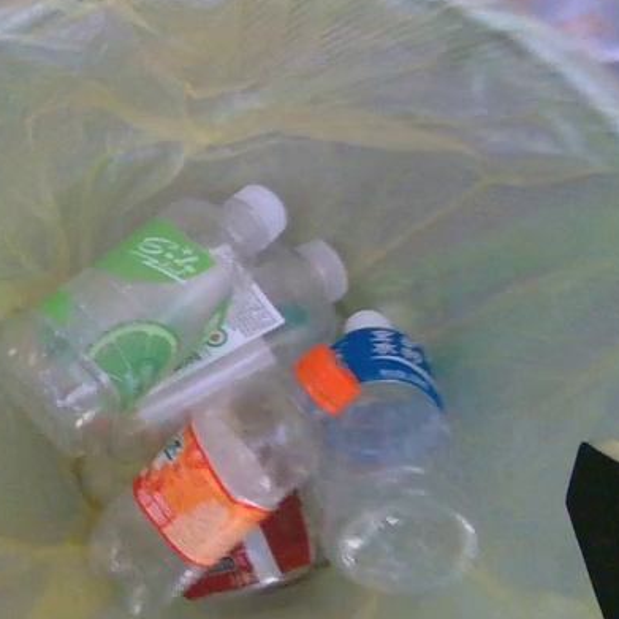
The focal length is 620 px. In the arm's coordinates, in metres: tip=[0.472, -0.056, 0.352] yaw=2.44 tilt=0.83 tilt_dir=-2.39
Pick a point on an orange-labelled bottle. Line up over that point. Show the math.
Orange-labelled bottle: pixel (205, 496)
Where the gripper would land: (207, 482)
Gap right in the image ≈ -0.001 m
Gap up in the image ≈ -0.006 m
Image right, in the arm's axes = (cos(yaw), sin(yaw)) = (cos(2.44), sin(2.44)) = (-0.764, 0.645)
Image up, in the arm's axes = (-sin(yaw), cos(yaw)) = (-0.645, -0.764)
Move = gap right × image right + gap up × image up = -0.001 × (-0.764, 0.645) + (-0.006) × (-0.645, -0.764) = (0.005, 0.004) m
New position = tip + move = (0.472, -0.056) + (0.005, 0.004) = (0.477, -0.052) m
Length of the move = √(0.005² + 0.004²) = 0.006 m
Lined up before moving (within 0.02 m)? 0.006 < 0.02, so yes
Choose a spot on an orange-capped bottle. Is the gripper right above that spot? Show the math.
Orange-capped bottle: pixel (273, 429)
Where the gripper would land: (207, 482)
Gap right in the image ≈ 0.030 m
Gap up in the image ≈ 0.023 m
Image right, in the arm's axes = (cos(yaw), sin(yaw)) = (cos(2.44), sin(2.44)) = (-0.764, 0.645)
Image up, in the arm's axes = (-sin(yaw), cos(yaw)) = (-0.645, -0.764)
Move = gap right × image right + gap up × image up = 0.030 × (-0.764, 0.645) + 0.023 × (-0.645, -0.764) = (-0.038, 0.002) m
New position = tip + move = (0.472, -0.056) + (-0.038, 0.002) = (0.434, -0.054) m
Length of the move = √((-0.038)² + 0.002²) = 0.038 m
Lined up (within 0.02 m)? 0.038 ≥ 0.02, so no
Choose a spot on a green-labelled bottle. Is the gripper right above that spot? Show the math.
Green-labelled bottle: pixel (141, 314)
Where the gripper would land: (207, 482)
Gap right in the image ≈ -0.031 m
Gap up in the image ≈ 0.066 m
Image right, in the arm's axes = (cos(yaw), sin(yaw)) = (cos(2.44), sin(2.44)) = (-0.764, 0.645)
Image up, in the arm's axes = (-sin(yaw), cos(yaw)) = (-0.645, -0.764)
Move = gap right × image right + gap up × image up = -0.031 × (-0.764, 0.645) + 0.066 × (-0.645, -0.764) = (-0.019, -0.070) m
New position = tip + move = (0.472, -0.056) + (-0.019, -0.070) = (0.453, -0.126) m
Length of the move = √((-0.019)² + (-0.070)²) = 0.073 m
Lined up (within 0.02 m)? 0.073 ≥ 0.02, so no
